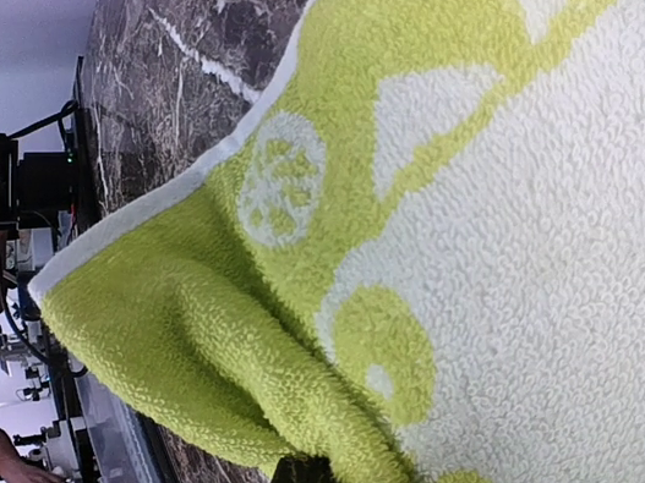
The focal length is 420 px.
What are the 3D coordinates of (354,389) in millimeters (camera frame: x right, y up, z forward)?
(6, -28, 77)

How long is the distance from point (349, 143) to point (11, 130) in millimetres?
672

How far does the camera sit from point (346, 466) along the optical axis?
71 mm

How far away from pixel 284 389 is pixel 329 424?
12mm

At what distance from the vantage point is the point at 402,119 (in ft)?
0.225

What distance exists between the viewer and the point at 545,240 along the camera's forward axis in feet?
0.170

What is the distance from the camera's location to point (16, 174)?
324 mm

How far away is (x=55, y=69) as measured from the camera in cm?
47.5

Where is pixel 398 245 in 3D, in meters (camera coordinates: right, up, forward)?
(0.013, -0.001, 0.070)

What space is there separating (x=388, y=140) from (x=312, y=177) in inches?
0.86

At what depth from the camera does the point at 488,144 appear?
57 millimetres

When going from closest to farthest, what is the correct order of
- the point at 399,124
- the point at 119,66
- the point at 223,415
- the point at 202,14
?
the point at 399,124 < the point at 223,415 < the point at 202,14 < the point at 119,66

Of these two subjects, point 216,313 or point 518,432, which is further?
point 216,313

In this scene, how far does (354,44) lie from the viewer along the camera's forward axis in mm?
76

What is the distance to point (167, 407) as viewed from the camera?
0.086m

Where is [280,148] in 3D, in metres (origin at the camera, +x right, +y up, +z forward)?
(-0.010, 0.022, 0.096)

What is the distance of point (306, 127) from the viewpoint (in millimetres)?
89

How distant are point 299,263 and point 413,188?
0.103 ft

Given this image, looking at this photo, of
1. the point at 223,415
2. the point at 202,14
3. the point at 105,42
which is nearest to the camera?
the point at 223,415

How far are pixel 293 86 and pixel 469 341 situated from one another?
68 millimetres

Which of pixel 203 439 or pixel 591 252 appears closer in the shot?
pixel 591 252

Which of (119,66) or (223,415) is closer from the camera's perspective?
(223,415)

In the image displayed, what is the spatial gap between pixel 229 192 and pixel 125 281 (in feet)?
0.117
